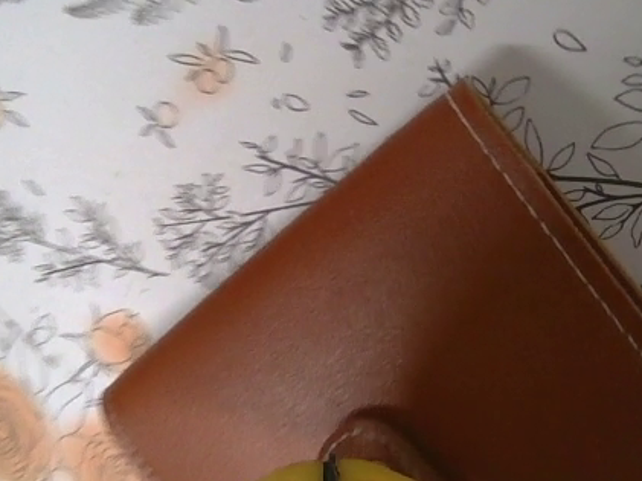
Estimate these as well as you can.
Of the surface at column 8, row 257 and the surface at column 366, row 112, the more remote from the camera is the surface at column 8, row 257.
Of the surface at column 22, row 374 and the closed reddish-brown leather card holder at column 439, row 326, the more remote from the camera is the surface at column 22, row 374.
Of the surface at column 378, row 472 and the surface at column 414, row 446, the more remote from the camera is the surface at column 414, row 446.
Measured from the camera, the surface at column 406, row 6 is 10.8 cm away.
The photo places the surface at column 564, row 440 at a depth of 9.4 cm.
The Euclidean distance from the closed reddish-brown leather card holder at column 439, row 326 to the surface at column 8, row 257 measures 11.7 cm.
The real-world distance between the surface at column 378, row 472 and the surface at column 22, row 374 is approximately 12.1 cm.
